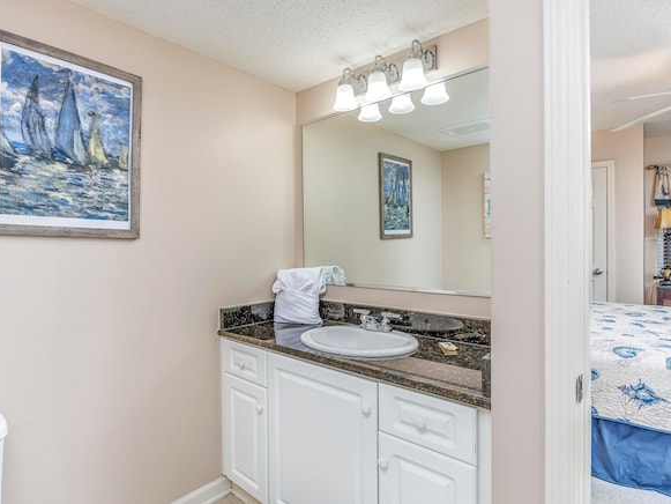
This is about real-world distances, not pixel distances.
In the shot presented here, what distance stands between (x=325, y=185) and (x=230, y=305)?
0.91m

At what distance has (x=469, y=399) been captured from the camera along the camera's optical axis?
1045 millimetres

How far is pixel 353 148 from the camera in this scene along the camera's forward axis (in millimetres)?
2157

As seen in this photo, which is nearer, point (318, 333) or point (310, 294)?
point (318, 333)

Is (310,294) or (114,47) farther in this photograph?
(310,294)

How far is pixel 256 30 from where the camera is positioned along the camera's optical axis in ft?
5.39

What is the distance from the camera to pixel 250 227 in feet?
6.87

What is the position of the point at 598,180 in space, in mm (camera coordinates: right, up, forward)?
(2248, 606, 3188)

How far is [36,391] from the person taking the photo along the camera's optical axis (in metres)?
1.37

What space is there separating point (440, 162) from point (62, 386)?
1924 mm

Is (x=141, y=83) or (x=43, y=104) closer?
(x=43, y=104)

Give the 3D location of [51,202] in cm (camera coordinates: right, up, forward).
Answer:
(-109, 19, 139)

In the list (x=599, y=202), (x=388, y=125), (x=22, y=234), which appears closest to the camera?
(x=22, y=234)

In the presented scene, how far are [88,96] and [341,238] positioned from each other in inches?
54.5

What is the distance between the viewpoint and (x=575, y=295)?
90 cm

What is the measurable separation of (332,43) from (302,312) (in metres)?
1.37

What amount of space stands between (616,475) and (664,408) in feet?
1.27

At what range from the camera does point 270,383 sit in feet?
5.47

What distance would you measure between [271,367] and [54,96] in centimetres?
139

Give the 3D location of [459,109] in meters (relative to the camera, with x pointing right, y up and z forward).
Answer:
(0.58, 0.67, 1.74)

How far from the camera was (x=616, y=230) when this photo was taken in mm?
3219

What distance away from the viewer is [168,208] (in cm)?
174

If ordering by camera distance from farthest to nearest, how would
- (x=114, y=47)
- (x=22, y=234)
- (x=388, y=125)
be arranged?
(x=388, y=125) → (x=114, y=47) → (x=22, y=234)
